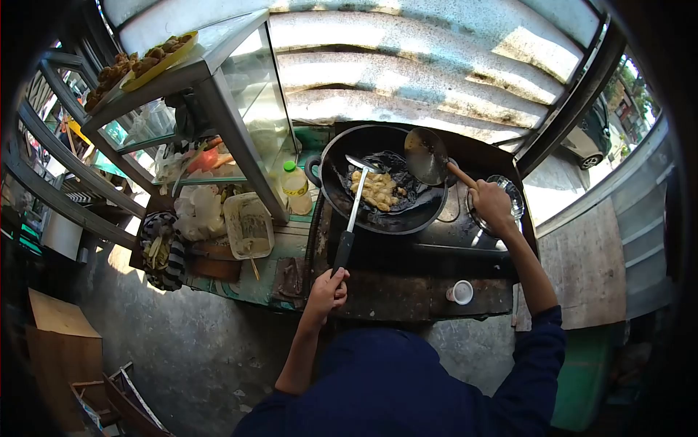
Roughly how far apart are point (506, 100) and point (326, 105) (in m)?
0.588

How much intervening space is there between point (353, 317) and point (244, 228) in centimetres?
45.8

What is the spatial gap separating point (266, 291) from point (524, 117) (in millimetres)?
1051

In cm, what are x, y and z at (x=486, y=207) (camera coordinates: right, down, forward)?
(26.9, -3.3, 34.9)

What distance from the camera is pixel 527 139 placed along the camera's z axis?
0.586 meters

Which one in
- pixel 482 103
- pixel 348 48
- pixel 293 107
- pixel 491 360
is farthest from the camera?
pixel 491 360

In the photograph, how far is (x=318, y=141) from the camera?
2.777 feet

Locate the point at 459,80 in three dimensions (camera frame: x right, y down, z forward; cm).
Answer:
(32.7, -39.8, 45.3)

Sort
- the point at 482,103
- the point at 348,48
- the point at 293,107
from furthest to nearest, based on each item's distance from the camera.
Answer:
the point at 293,107 → the point at 482,103 → the point at 348,48

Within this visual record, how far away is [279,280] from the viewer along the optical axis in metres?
0.661

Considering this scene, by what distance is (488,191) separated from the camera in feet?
1.158

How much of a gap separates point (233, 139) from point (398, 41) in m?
0.448

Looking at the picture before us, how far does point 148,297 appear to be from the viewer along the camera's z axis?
129.0 centimetres

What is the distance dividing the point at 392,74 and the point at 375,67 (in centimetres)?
5.0

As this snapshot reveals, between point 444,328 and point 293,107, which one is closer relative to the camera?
point 293,107

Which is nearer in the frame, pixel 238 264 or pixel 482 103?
pixel 482 103

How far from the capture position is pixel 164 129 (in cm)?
56.3

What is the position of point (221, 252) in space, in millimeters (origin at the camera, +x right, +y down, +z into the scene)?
(-413, 94, 698)

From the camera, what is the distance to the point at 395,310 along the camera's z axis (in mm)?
637

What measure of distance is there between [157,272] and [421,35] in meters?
1.072

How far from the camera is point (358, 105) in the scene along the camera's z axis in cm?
63.6

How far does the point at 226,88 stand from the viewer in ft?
0.885
